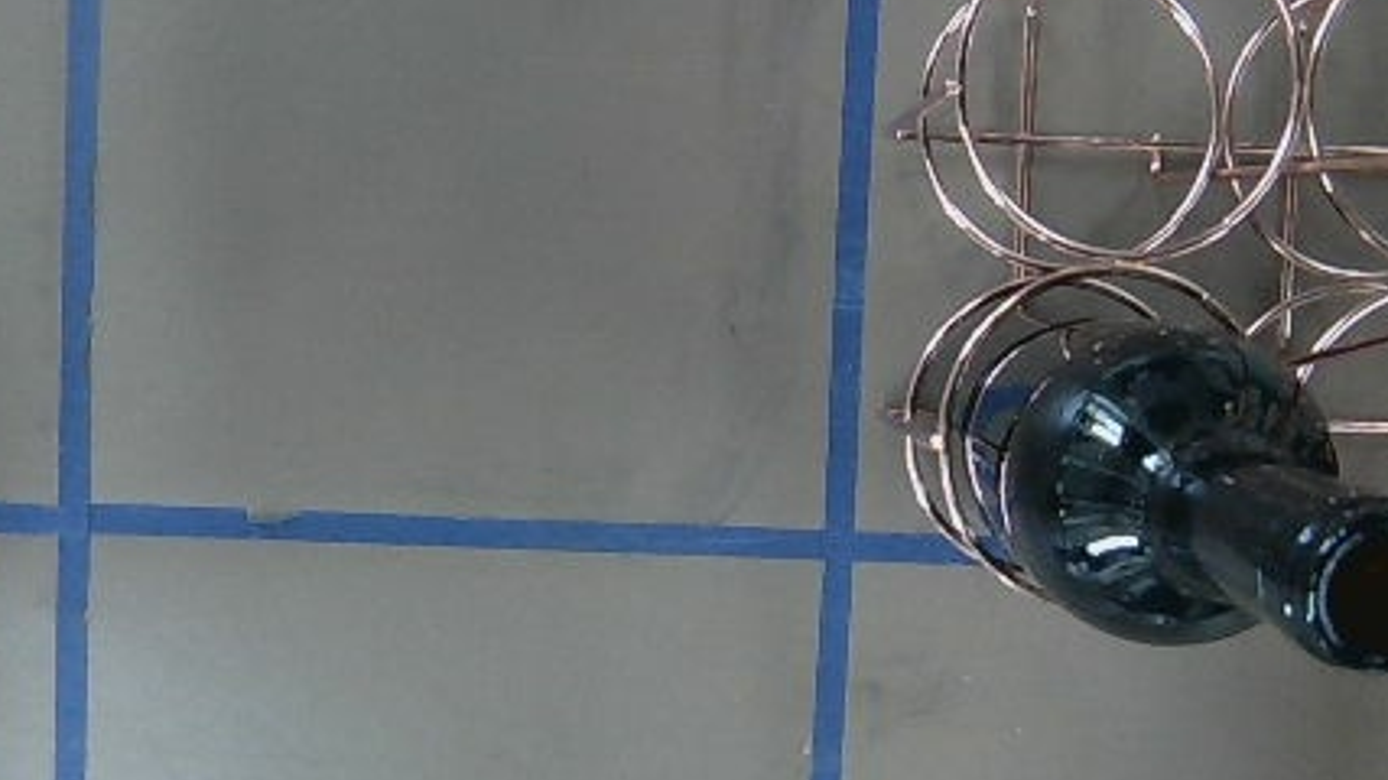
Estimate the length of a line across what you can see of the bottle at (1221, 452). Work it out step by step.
Physical size ≈ 6.6 cm
Edges: (1197, 641), (1236, 338)
Apparent size = √((1236 − 1197)² + (641 − 338)²) = 305 px
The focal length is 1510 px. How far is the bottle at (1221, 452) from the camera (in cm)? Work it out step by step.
Depth = focal length × physical size ÷ apparent size = 1510 × 6.6 ÷ 305 = 32.7 cm
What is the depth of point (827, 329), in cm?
48.4
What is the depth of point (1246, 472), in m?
0.284
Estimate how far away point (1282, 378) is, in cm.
31.8
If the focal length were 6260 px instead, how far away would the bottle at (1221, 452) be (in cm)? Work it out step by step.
Depth = focal length × physical size ÷ apparent size = 6260 × 6.6 ÷ 305 = 135.5 cm
